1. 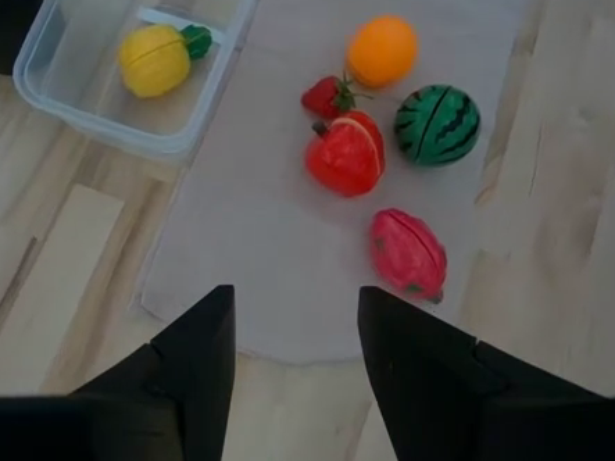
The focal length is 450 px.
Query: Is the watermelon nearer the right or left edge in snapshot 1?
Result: right
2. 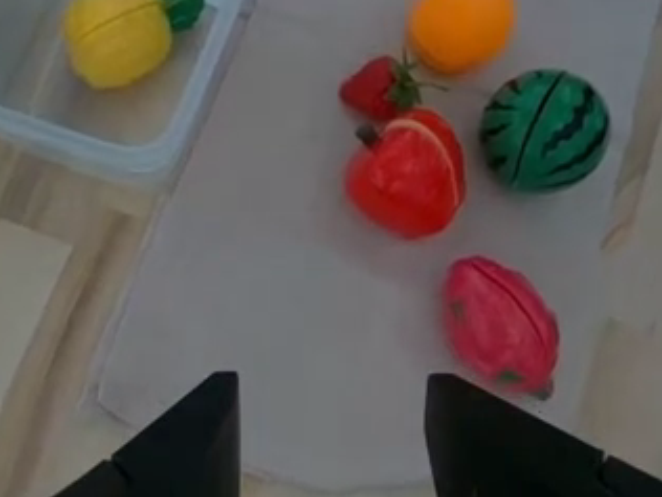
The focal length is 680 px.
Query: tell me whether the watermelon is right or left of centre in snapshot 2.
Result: right
